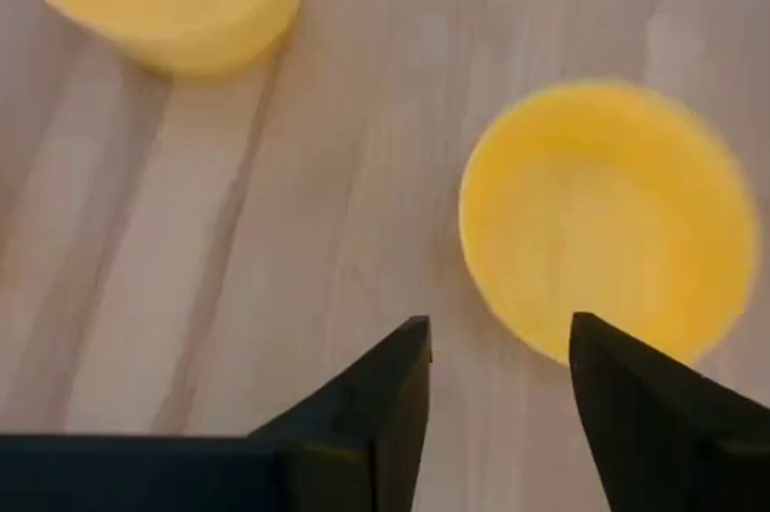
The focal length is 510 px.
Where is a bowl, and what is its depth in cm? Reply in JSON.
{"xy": [609, 222], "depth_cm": 23.9}
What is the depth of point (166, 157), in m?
0.231
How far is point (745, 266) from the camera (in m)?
0.194
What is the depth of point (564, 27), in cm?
27.3
